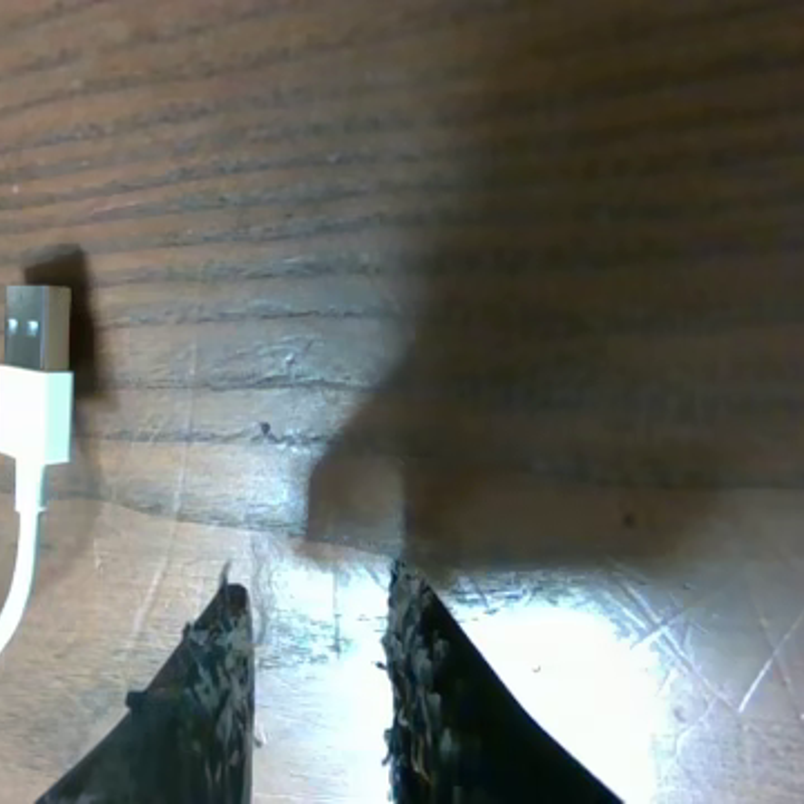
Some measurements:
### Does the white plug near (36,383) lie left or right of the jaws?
Left

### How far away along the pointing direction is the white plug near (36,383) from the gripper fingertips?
1.1 inches

